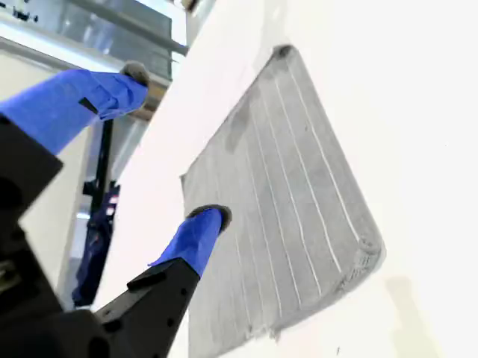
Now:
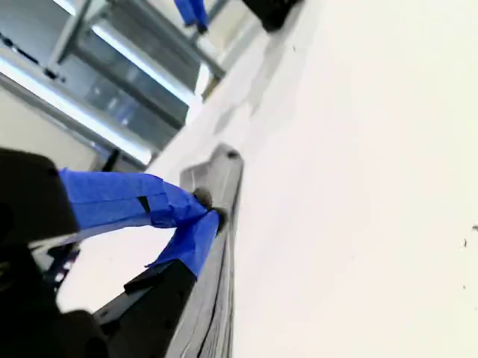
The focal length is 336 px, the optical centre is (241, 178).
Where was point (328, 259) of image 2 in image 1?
[413, 169]
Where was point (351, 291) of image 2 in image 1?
[445, 194]
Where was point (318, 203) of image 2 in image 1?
[391, 115]
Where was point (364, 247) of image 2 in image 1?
[452, 152]
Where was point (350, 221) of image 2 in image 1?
[432, 129]
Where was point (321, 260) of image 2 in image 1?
[406, 171]
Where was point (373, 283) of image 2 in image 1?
[468, 184]
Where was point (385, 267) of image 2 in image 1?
out of view
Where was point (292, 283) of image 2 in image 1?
[377, 195]
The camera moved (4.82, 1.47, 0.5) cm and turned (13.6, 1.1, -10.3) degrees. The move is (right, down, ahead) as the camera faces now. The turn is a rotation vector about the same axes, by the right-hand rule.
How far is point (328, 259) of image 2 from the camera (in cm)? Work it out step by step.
In image 1: (413, 169)
Lens distortion: small
Without the rotation = (413, 169) rotated by (-13.6, -1.1, 10.3) degrees = (402, 281)
Parallax in x = 402 - 328 = 74 px
Pixels from centre = 402 - 241 = 161 px
Depth = (focal length * move right - pixels from centre * move ahead) / parallax = (336 * 4.82 - 161 * 0.5) / 74 = (1619.52 - 80.5) / 74 = 1539.02 / 74 = 20.8 cm
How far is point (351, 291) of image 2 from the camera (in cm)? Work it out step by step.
In image 1: (445, 194)
Lens distortion: small
Without the rotation = (445, 194) rotated by (-13.6, -1.1, 10.3) degrees = (433, 313)
Parallax in x = 433 - 351 = 82 px
Pixels from centre = 433 - 241 = 192 px
Depth = (focal length * move right - pixels from centre * move ahead) / parallax = (336 * 4.82 - 192 * 0.5) / 82 = (1619.52 - 96) / 82 = 1523.52 / 82 = 18.6 cm
